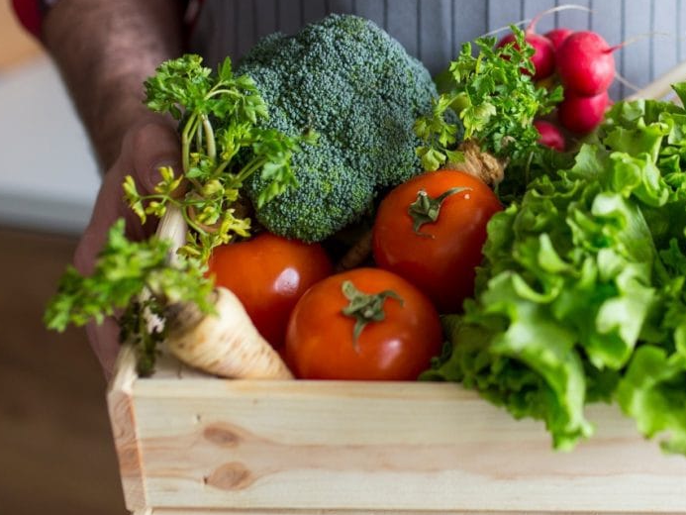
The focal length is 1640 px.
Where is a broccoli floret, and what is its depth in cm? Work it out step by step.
Pixel: (342, 118)
Edge pixels: (323, 238), (352, 17)
Apparent size = sqrt((352 - 323)^2 + (238 - 17)^2) = 223 px
Actual size ≈ 11.9 cm
Distance from the camera = focal length * actual size / apparent size = 1640 * 11.9 / 223 = 87.5 cm
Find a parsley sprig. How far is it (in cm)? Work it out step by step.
Pixel: (188, 194)
Edge pixels: (120, 336), (250, 81)
Apparent size = sqrt((250 - 120)^2 + (336 - 81)^2) = 286 px
Actual size ≈ 14.6 cm
Distance from the camera = focal length * actual size / apparent size = 1640 * 14.6 / 286 = 83.7 cm
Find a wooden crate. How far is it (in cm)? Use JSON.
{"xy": [464, 509], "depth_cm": 81.2}
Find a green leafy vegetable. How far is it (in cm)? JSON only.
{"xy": [674, 273], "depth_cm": 79.2}
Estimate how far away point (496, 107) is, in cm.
88.0
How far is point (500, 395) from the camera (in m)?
0.754
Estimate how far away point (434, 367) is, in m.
0.815
